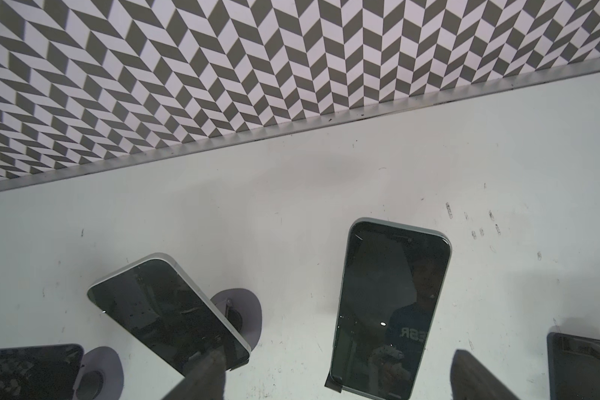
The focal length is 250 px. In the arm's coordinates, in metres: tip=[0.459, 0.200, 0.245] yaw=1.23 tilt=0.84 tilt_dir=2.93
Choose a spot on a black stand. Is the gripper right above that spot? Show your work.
Black stand: pixel (592, 366)
Spot straight below the gripper: (344, 346)
Error right in the image ≈ 0.250 m
Error up in the image ≈ -0.020 m
Image right, in the arm's axes = (cos(yaw), sin(yaw)) = (cos(1.23), sin(1.23)) = (0.334, 0.942)
Image up, in the arm's axes = (-sin(yaw), cos(yaw)) = (-0.942, 0.334)
Move = error right * image right + error up * image up = 0.250 * (0.334, 0.942) + (-0.020) * (-0.942, 0.334) = (0.102, 0.229) m
Target = tip + move = (0.459, 0.200) + (0.102, 0.229) = (0.561, 0.429) m
Distance to move = sqrt(0.102^2 + 0.229^2) = 0.251 m
Lined up (within 0.02 m)? 0.251 >= 0.02, so no
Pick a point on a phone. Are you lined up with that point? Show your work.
Phone: pixel (397, 257)
Spot straight below the gripper: (344, 346)
Error right in the image ≈ 0.043 m
Error up in the image ≈ 0.058 m
Image right, in the arm's axes = (cos(yaw), sin(yaw)) = (cos(1.23), sin(1.23)) = (0.334, 0.942)
Image up, in the arm's axes = (-sin(yaw), cos(yaw)) = (-0.942, 0.334)
Move = error right * image right + error up * image up = 0.043 * (0.334, 0.942) + 0.058 * (-0.942, 0.334) = (-0.040, 0.060) m
Target = tip + move = (0.459, 0.200) + (-0.040, 0.060) = (0.419, 0.260) m
Distance to move = sqrt((-0.040)^2 + 0.060^2) = 0.072 m
Lined up (within 0.02 m)? 0.072 >= 0.02, so no
